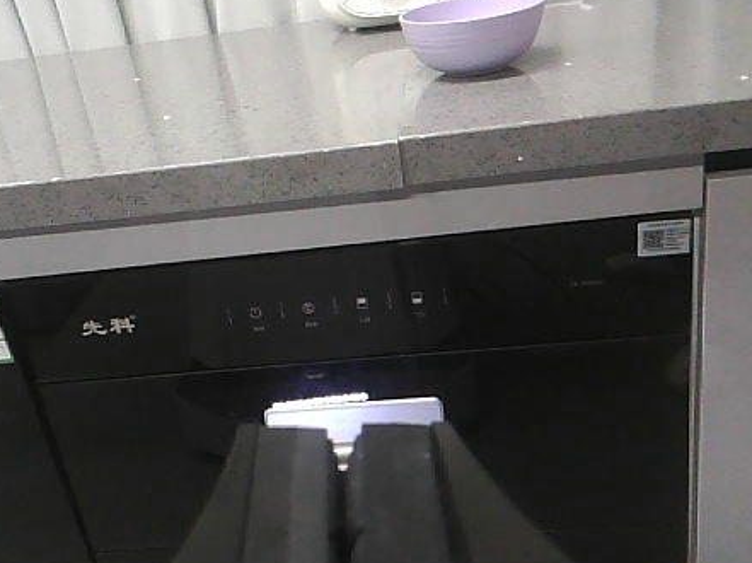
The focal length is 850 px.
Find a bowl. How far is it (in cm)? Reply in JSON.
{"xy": [469, 33], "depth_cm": 73.9}
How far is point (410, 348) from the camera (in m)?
0.743
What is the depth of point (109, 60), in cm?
118.9
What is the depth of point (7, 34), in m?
1.316
